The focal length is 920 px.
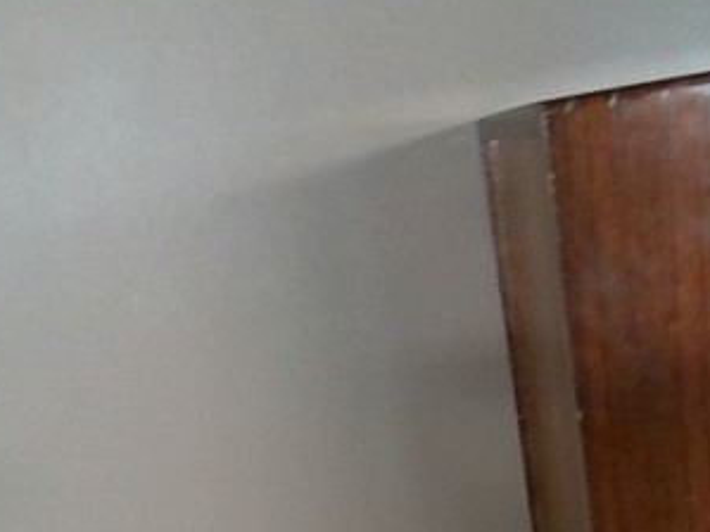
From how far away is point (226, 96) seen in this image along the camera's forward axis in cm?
53.7

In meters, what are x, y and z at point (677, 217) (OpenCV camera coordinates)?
(0.113, -0.016, 0.330)

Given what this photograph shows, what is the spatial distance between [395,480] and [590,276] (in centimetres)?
26.9

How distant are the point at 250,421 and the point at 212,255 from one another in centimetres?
10.4

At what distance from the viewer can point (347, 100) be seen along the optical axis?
536 mm

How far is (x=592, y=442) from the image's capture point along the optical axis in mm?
340

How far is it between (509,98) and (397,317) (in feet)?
0.456

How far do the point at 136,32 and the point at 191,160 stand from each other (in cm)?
7.8

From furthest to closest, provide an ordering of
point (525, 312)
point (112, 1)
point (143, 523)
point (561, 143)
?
point (143, 523), point (112, 1), point (525, 312), point (561, 143)

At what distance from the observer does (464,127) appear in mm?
536

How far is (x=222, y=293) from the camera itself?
1.808 feet

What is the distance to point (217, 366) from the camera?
55.6cm

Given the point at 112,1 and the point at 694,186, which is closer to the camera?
the point at 694,186

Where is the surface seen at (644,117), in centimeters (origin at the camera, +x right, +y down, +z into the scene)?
(9.9, -5.0, 32.5)

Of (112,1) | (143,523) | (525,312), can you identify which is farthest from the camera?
(143,523)

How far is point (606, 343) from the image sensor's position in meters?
0.336

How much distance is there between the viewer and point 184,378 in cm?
55.8

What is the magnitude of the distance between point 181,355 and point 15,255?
11.7 centimetres

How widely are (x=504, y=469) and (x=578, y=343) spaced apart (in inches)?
9.56

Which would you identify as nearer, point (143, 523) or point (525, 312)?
point (525, 312)

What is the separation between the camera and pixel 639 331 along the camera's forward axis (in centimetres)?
33.5

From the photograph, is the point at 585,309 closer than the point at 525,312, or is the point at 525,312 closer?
the point at 585,309

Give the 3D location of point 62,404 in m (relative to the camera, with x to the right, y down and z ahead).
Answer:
(-0.182, 0.087, 0.562)
